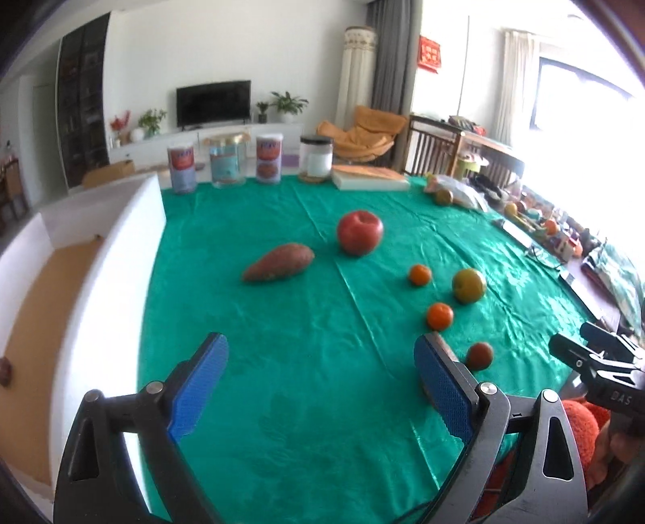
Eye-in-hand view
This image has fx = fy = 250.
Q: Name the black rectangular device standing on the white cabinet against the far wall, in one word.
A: Television
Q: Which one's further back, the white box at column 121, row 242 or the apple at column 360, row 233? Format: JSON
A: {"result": "apple"}
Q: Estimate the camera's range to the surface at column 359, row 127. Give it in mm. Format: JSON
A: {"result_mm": 2189}
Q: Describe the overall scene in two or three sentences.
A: A table covered with a shiny green cloth holds several pieces of fruit and a sweet potato, with a row of containers along its far edge. A white-walled box with a brown bottom stands to the left, and dark gripper jaws with blue pads reach in from the bottom. Behind the table is a bright living room with a television, potted plants and a tan armchair.
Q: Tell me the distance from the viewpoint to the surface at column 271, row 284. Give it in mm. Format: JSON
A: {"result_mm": 305}
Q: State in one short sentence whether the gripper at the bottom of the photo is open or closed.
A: The gripper is open.
